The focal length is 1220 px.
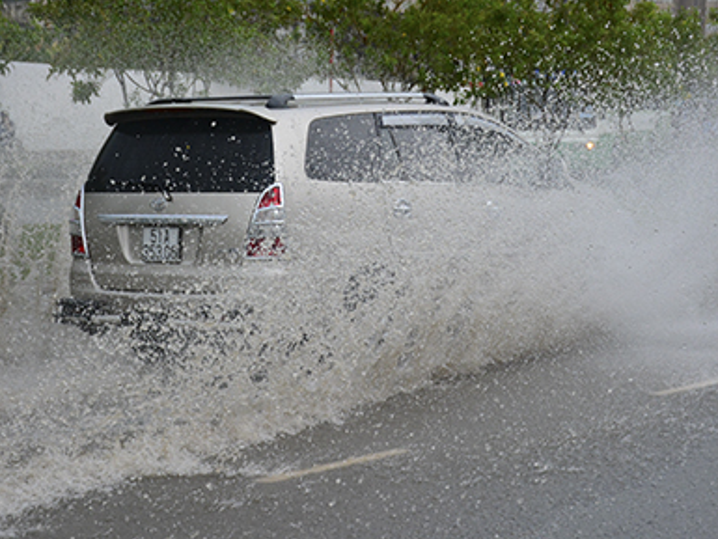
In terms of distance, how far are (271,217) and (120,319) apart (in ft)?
4.14

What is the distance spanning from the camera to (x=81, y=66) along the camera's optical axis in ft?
106

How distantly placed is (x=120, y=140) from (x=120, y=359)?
1.54 metres

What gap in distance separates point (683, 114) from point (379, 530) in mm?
30839

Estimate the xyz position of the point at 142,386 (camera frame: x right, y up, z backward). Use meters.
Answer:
(-1.30, -0.71, -7.41)

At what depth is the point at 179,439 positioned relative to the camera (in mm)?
6062

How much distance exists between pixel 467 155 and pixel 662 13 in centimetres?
3372

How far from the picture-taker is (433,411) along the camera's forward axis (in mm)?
6744

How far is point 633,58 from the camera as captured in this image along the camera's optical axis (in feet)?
89.8

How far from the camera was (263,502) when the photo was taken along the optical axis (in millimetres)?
5111

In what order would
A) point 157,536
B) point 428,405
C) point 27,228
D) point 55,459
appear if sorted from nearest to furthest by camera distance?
point 157,536 → point 55,459 → point 428,405 → point 27,228

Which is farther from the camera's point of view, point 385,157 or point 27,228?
point 27,228

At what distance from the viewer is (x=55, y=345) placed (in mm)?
9249

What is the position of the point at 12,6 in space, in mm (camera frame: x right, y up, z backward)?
(-17365, 13181, -61697)

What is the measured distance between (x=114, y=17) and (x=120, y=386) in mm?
21861

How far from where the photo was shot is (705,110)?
3459cm

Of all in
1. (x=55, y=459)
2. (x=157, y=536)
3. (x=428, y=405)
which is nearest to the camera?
(x=157, y=536)

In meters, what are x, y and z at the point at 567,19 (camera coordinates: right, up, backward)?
(4.57, 5.47, -26.50)

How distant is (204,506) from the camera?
5066 mm

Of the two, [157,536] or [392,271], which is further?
[392,271]

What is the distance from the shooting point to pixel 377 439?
6.15 m

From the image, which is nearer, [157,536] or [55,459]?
[157,536]

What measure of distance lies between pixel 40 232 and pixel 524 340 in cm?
1007
